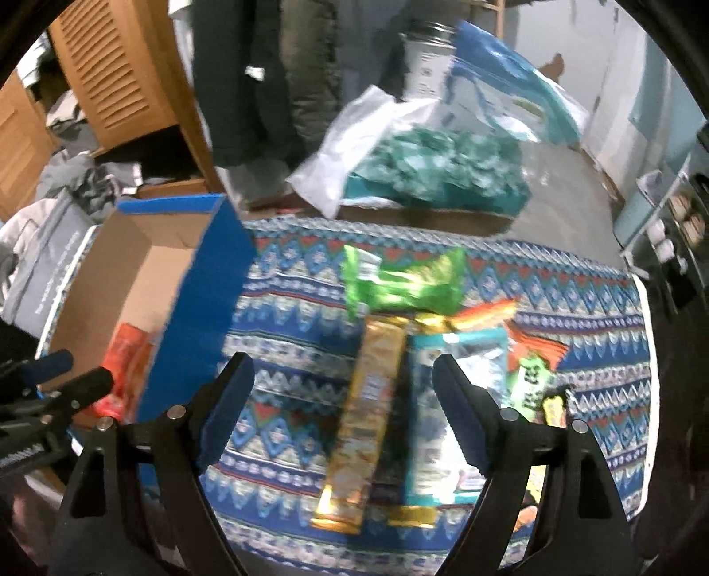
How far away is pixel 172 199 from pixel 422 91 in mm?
582

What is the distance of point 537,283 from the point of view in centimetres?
29.4

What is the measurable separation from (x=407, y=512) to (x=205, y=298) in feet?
0.921

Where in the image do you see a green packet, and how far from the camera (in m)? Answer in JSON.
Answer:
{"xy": [403, 283], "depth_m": 0.262}

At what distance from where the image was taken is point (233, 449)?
0.728 feet

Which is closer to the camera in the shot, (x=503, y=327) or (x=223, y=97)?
(x=503, y=327)

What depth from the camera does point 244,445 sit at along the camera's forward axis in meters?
0.224

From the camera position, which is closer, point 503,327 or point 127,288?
point 503,327

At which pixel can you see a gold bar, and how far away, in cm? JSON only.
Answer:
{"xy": [364, 425], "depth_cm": 22.0}

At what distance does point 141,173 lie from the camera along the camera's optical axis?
2.399 ft

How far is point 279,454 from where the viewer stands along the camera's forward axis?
0.224m

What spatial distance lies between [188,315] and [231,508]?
0.201 metres

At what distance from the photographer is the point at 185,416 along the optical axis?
67 millimetres

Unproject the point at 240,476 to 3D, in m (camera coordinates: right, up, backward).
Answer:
(-0.102, -0.188, -0.209)

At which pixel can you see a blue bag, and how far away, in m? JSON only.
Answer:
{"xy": [509, 92], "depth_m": 0.266}

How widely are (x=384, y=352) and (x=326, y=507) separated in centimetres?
15.9

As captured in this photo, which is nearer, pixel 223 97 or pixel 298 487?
pixel 298 487

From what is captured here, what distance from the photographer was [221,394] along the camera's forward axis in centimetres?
8.1

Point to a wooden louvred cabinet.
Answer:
(115, 79)

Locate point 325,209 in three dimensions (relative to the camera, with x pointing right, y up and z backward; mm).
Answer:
(-32, 133, -460)

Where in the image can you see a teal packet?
(443, 425)

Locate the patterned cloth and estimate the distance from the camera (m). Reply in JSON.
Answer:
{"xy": [576, 310], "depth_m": 0.274}

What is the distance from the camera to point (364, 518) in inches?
7.52
